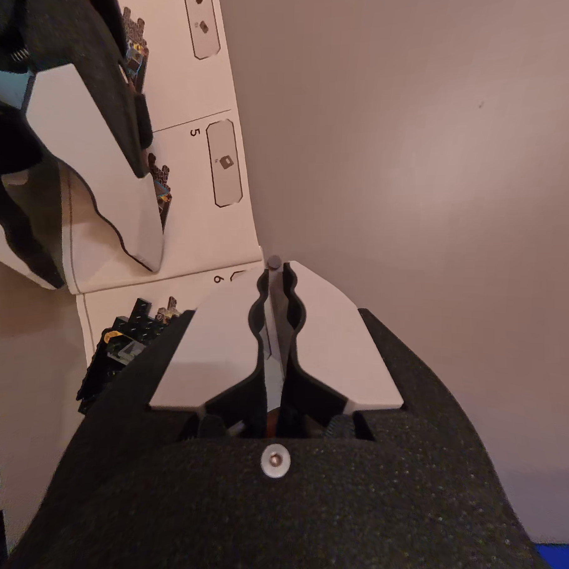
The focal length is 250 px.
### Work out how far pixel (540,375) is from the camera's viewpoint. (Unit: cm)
It's roughly 13.7 cm from the lens.

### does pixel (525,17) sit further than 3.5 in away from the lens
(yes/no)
yes

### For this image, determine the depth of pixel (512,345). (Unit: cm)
Somewhere near 13.8 cm.

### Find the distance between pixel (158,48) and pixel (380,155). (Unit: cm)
Best guess: 15.6 cm.

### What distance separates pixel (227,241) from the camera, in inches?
Maybe 6.1 in.

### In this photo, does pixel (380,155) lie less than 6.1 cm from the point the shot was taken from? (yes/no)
no

